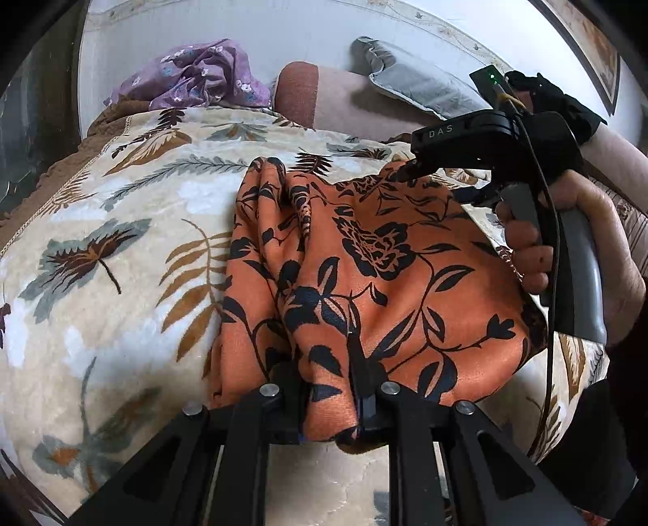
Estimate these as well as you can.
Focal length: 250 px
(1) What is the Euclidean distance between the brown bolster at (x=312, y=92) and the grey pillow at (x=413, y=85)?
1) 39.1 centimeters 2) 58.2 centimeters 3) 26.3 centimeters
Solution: 3)
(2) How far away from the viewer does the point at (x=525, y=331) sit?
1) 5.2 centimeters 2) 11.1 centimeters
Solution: 2)
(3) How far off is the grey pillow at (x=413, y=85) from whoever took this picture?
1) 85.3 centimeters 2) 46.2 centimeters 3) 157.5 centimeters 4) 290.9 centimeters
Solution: 2)
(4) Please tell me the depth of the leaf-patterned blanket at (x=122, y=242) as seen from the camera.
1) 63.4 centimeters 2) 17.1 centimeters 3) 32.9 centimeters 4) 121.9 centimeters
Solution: 2)
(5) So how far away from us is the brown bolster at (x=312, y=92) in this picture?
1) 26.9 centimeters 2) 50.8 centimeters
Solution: 2)
